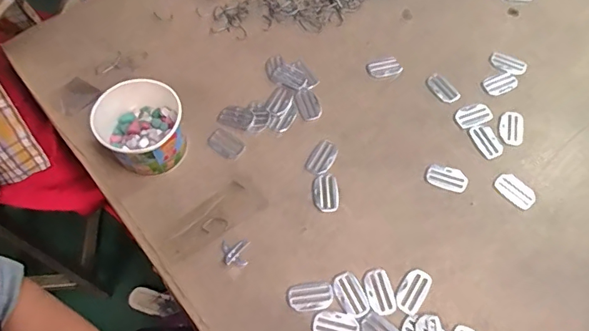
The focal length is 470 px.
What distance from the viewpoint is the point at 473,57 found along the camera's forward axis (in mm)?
633

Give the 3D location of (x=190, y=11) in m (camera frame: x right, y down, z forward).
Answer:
(-0.147, -0.218, 0.666)

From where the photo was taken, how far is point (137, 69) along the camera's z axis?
62.4cm

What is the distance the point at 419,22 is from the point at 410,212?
29.2 centimetres

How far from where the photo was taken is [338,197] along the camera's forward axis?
537mm

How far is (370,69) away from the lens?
618mm

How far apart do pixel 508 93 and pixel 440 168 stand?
15.3 centimetres

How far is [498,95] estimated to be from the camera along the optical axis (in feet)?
1.986

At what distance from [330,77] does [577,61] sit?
33.3 cm

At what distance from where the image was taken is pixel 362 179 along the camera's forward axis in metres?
0.550

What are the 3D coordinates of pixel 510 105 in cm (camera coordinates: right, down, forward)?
(27.4, -7.6, 59.7)

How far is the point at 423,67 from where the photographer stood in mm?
622

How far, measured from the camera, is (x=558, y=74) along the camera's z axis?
61.9 cm

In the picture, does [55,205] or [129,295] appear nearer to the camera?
[55,205]

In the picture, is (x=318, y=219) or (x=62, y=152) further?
(x=62, y=152)

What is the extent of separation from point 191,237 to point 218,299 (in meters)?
0.076

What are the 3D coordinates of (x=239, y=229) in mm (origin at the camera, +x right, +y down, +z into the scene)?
(-60, 71, 519)

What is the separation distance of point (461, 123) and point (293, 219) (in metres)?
0.241

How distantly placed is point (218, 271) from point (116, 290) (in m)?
0.909

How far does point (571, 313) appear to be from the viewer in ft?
1.572

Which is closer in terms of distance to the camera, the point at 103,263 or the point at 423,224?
the point at 423,224

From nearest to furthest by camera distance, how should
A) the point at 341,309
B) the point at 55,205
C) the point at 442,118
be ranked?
the point at 341,309 < the point at 442,118 < the point at 55,205

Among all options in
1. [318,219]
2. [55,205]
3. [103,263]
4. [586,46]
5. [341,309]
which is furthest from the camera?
[103,263]
